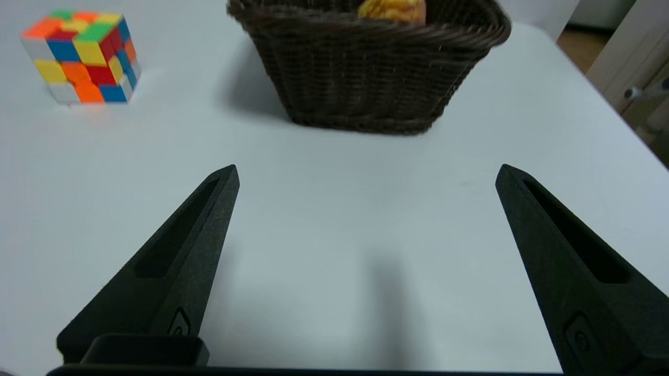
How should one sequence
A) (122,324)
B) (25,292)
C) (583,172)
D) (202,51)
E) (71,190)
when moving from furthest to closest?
(202,51), (583,172), (71,190), (25,292), (122,324)

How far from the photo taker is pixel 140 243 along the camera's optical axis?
8.25 inches

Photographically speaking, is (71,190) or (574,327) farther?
(71,190)

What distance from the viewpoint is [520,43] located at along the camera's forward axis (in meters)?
0.513

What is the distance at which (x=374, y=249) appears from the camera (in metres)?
0.226

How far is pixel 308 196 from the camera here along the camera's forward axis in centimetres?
25.1

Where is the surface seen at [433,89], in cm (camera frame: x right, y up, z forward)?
(7.4, 7.9, 26.2)

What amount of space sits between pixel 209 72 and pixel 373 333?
1.002 feet

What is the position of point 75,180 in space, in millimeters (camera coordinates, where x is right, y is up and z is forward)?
(-184, 8, 237)

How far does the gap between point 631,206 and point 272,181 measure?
300 millimetres

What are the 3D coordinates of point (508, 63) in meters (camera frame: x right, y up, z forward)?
(0.230, 0.173, 0.454)

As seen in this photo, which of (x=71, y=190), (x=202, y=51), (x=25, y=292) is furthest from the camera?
(x=202, y=51)

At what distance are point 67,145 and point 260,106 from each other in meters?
0.155

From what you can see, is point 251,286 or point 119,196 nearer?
point 251,286

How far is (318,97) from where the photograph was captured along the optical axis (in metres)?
0.275

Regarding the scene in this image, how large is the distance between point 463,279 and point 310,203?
0.379 ft

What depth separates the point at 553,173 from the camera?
0.997 feet

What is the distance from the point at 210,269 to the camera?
3.94 inches

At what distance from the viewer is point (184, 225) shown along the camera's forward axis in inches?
3.70

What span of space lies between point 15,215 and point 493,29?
1.094ft

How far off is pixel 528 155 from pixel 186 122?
0.313 m

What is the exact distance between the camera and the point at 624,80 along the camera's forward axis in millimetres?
1151

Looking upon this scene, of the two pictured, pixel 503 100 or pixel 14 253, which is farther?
pixel 503 100
